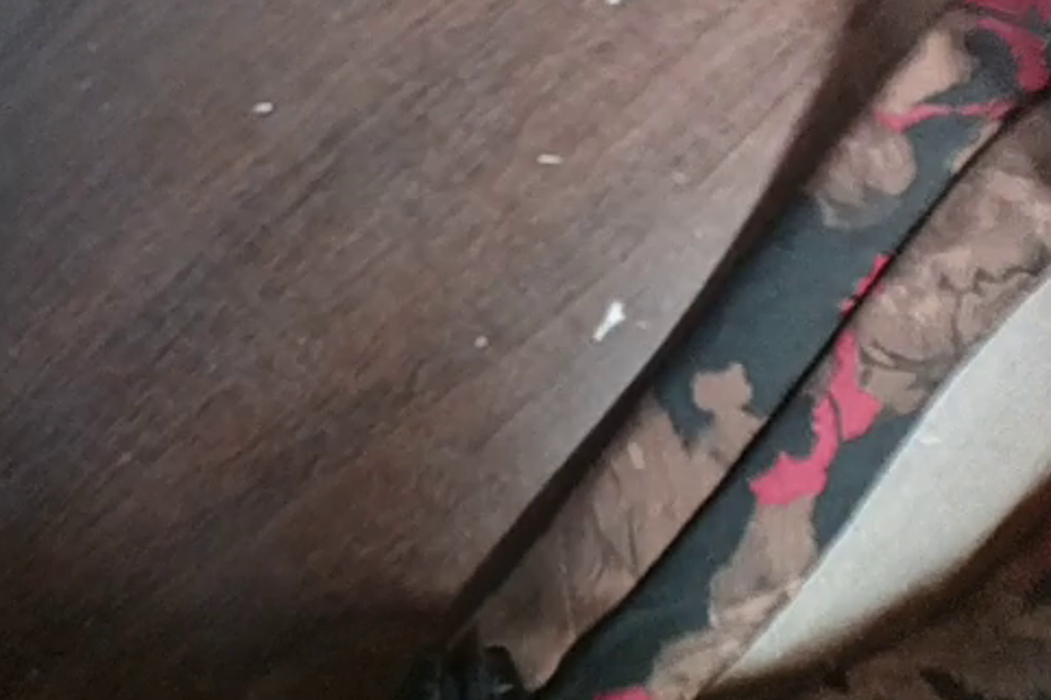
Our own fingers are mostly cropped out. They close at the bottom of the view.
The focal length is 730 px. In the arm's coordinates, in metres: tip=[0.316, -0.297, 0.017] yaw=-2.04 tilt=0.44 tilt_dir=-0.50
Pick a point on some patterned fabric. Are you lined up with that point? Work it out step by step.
Patterned fabric: pixel (923, 232)
Where the gripper would land: (462, 658)
Offset right in the image ≈ 0.069 m
Offset up in the image ≈ 0.064 m
Image right, in the arm's axes = (cos(yaw), sin(yaw)) = (cos(-2.04), sin(-2.04)) = (-0.452, -0.892)
Image up, in the arm's axes = (-sin(yaw), cos(yaw)) = (0.892, -0.452)
Move = offset right × image right + offset up × image up = 0.069 × (-0.452, -0.892) + 0.064 × (0.892, -0.452) = (0.026, -0.090) m
Goal = tip + move = (0.316, -0.297) + (0.026, -0.090) = (0.342, -0.387) m
Length of the move = √(0.026² + (-0.090)²) = 0.094 m
Lined up (within 0.02 m)? 0.094 ≥ 0.02, so no
